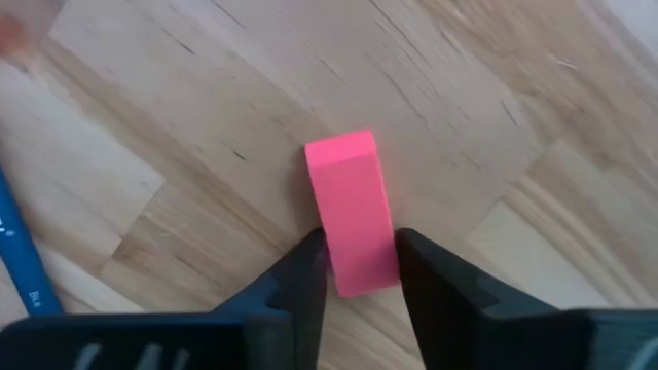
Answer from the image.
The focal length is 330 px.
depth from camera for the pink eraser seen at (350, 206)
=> about 3.6 in
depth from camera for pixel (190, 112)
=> about 3.6 in
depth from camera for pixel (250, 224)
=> about 3.9 in
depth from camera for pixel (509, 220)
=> about 4.1 in
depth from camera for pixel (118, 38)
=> about 3.4 in
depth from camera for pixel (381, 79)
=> about 3.6 in
